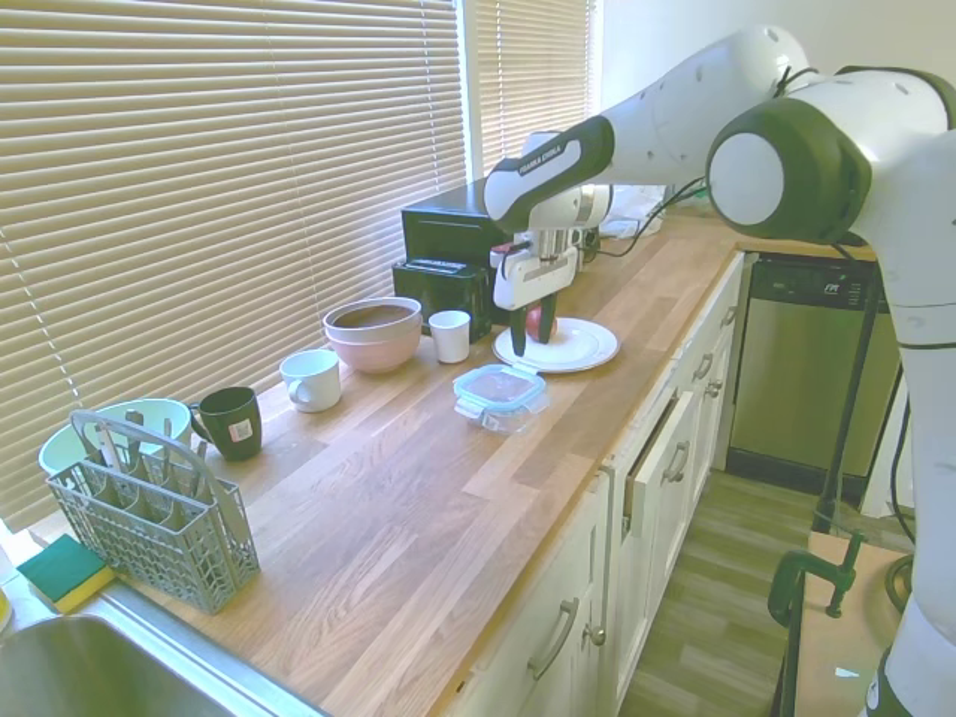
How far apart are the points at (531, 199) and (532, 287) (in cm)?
22.4
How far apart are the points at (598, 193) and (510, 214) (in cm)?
12.7
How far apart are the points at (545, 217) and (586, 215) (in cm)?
6.1
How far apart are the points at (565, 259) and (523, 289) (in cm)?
12.7
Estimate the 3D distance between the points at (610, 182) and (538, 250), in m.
0.262
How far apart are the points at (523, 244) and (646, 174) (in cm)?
30.7
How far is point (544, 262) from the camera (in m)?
0.920
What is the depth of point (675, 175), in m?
0.600
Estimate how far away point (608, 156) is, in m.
0.611
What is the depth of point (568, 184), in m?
0.661
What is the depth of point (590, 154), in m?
0.618
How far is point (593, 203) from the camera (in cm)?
79.0
